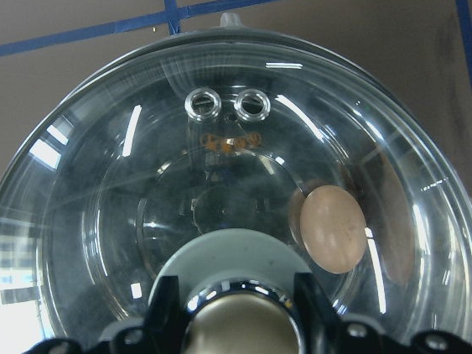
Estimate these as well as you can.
tool tip to the beige knob = 3.1 centimetres
